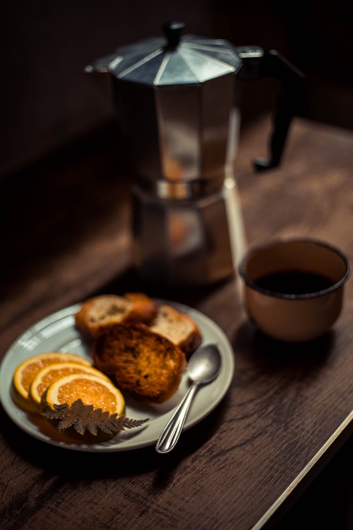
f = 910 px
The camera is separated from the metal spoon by 0.67m.
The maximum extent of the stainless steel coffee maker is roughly 0.21m.
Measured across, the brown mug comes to 0.08m.
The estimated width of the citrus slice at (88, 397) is 0.06m.
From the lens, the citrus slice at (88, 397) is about 0.63m away.
